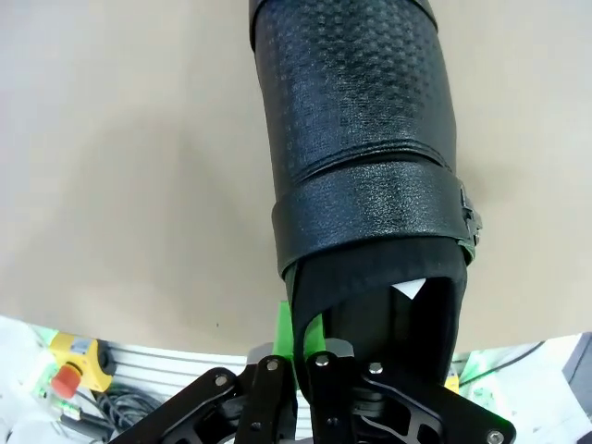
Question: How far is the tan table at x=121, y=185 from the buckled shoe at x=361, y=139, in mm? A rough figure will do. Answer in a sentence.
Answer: The buckled shoe at x=361, y=139 lies at a distance from the tan table at x=121, y=185 of about 149 mm.

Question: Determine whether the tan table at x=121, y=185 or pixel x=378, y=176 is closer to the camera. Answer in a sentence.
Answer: Between the tan table at x=121, y=185 and pixel x=378, y=176, the one closer to the camera is pixel x=378, y=176.

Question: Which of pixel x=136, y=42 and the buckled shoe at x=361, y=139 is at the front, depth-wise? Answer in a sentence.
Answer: Of pixel x=136, y=42 and the buckled shoe at x=361, y=139, nearest the camera position is the buckled shoe at x=361, y=139.

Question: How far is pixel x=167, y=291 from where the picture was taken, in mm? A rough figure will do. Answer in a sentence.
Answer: Pixel x=167, y=291 appears at a camera distance of 209 mm.

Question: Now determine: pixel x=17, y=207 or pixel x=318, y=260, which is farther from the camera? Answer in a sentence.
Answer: Of pixel x=17, y=207 and pixel x=318, y=260, the more remote from the camera is pixel x=17, y=207.

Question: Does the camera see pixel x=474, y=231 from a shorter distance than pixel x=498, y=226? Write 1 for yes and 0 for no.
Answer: 1

